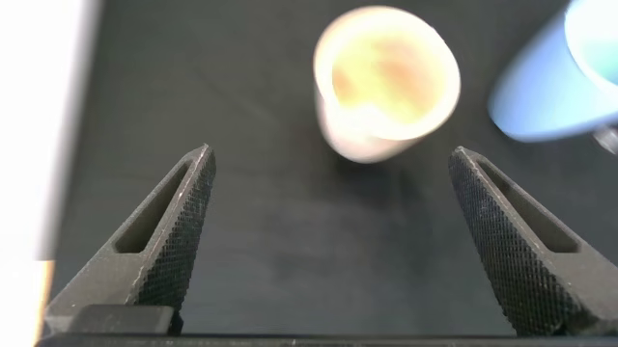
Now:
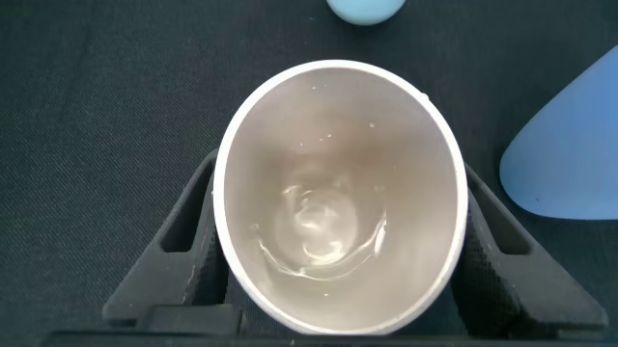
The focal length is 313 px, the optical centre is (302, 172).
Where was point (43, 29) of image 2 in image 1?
out of view
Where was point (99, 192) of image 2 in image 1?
[196, 73]
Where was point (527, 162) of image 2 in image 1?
[507, 91]
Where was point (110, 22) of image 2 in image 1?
out of view
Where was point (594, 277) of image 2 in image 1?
[536, 182]
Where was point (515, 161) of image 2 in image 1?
[499, 93]
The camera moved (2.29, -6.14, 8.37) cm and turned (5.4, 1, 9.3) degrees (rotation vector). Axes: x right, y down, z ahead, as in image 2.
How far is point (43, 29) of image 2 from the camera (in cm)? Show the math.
Same point in image 1: out of view, so can't triangulate
Depth ≈ 26.2 cm
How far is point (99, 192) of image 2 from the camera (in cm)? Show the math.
Same point in image 1: (196, 73)
Lens distortion: small
Without the rotation = (196, 73) rotated by (-5.4, -1, -9.3) degrees = (180, 122)
Shift in x = 180 − 99 = 81 px
Pixels from centre = 180 − 302 = -122 px
Depth = (focal length × move right − pixels from centre × move ahead) ÷ shift = (313 × 2.29 − (-122) × 8.37) ÷ 81 = (716.77 − (-1021.14)) ÷ 81 = 1737.91 ÷ 81 = 21.5 cm
